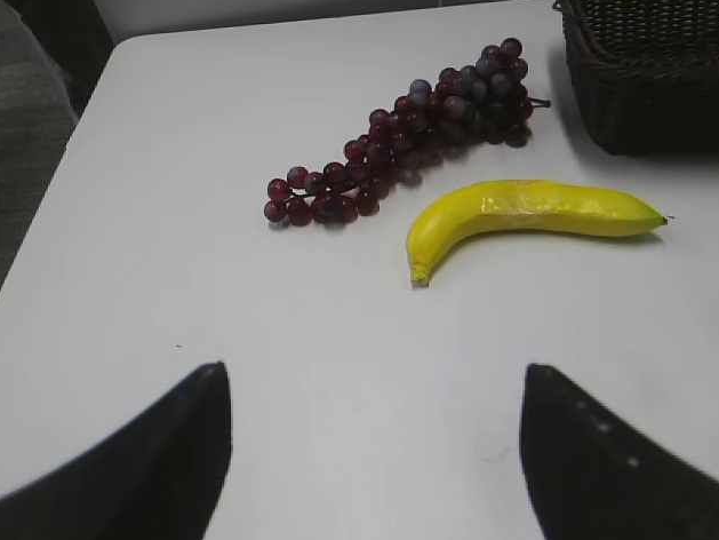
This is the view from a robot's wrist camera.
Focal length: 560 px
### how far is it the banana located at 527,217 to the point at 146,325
Somewhere around 28.4 cm.

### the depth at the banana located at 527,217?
Looks like 40.5 cm.

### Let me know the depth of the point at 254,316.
I'd estimate 40.1 cm.

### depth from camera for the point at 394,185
The camera is 46.6 cm from the point at 394,185.

